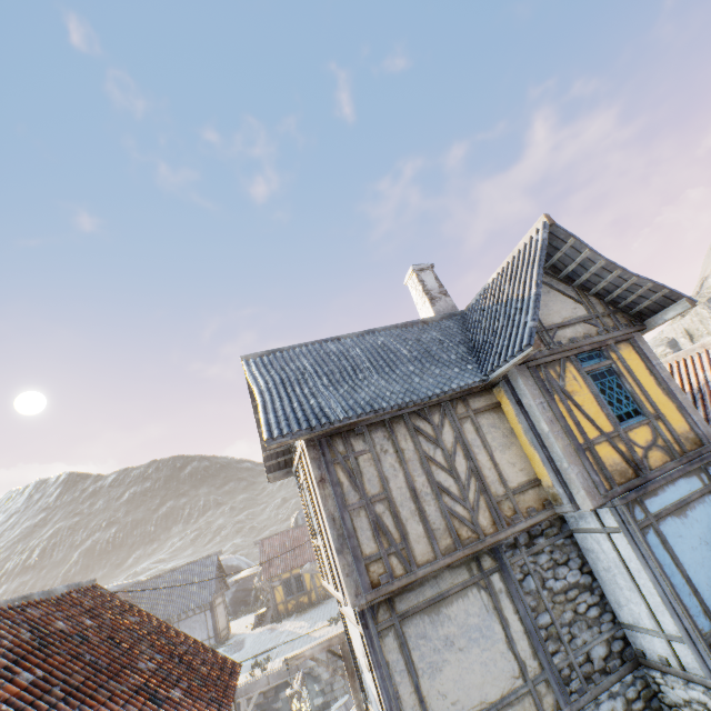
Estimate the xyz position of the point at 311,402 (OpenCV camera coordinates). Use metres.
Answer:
(-0.93, 1.00, 7.50)

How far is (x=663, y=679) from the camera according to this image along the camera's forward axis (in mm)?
6406

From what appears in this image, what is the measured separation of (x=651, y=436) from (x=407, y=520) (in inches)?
222

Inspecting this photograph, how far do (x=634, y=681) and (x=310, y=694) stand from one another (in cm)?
1553

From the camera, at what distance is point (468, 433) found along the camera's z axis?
25.5ft

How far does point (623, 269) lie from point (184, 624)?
1355 inches

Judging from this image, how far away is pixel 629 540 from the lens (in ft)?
21.6

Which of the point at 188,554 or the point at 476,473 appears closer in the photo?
the point at 476,473

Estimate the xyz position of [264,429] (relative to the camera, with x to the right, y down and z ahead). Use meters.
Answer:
(-1.69, 1.38, 6.62)

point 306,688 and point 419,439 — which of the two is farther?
point 306,688

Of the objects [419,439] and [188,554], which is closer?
[419,439]

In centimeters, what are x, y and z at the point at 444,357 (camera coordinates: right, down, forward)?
(235, 4, 934)

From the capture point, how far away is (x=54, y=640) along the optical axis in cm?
578

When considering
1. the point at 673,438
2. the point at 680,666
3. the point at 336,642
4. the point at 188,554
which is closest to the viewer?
the point at 680,666

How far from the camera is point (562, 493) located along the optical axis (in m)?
7.06

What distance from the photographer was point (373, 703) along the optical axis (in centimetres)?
715

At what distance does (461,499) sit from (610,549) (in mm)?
3088

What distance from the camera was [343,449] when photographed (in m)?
7.09

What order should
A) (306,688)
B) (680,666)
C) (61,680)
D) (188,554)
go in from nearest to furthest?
(61,680)
(680,666)
(306,688)
(188,554)

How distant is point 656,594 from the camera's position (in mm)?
6371

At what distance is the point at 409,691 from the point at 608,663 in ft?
13.2

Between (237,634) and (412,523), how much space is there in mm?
29365

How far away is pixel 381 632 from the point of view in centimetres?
634
